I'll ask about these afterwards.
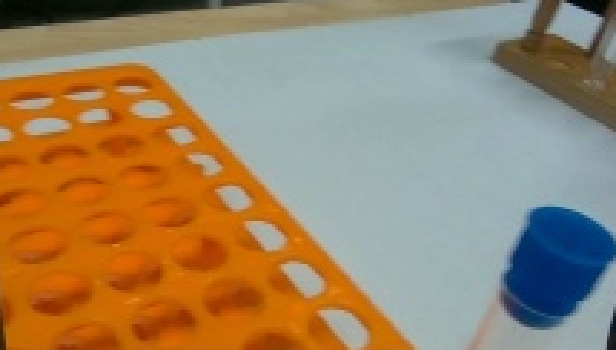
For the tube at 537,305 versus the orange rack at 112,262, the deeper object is the orange rack.
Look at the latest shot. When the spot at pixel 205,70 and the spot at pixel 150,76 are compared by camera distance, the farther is the spot at pixel 205,70.
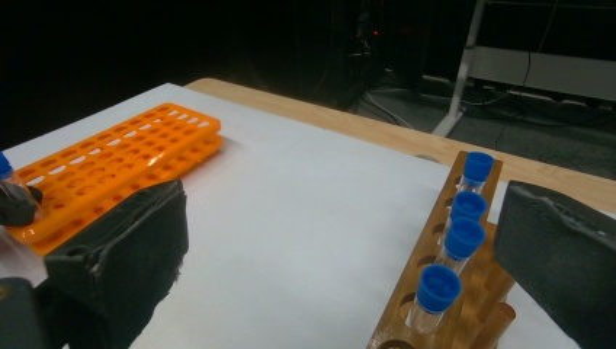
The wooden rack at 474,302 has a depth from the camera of 23.9 cm.
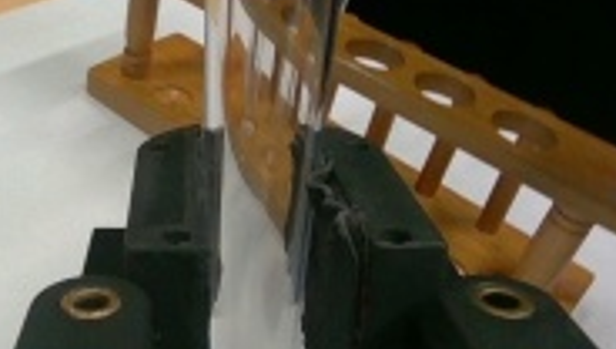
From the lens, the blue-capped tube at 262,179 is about 7.6 cm away.
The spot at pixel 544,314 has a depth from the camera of 7.4 cm.
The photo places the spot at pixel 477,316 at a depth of 7.3 cm.
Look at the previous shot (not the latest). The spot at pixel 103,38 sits 106.6 cm from the camera.
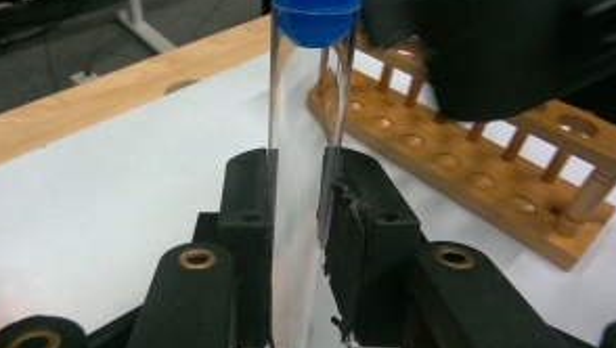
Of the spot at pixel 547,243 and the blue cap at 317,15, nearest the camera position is the blue cap at 317,15.
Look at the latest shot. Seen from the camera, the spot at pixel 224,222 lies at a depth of 7.6 cm.
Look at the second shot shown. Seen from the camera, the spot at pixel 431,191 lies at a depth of 36.2 cm.
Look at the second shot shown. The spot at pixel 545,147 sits 145.7 cm from the camera.
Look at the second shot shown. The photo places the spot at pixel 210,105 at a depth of 57.4 cm.
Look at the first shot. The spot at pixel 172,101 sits 27.2 cm from the camera.
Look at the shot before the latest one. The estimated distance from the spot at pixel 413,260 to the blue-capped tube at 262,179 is 1.7 cm.
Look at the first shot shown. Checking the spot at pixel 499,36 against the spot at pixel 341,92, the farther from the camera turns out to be the spot at pixel 499,36.
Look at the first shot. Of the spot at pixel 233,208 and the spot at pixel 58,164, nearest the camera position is the spot at pixel 58,164.
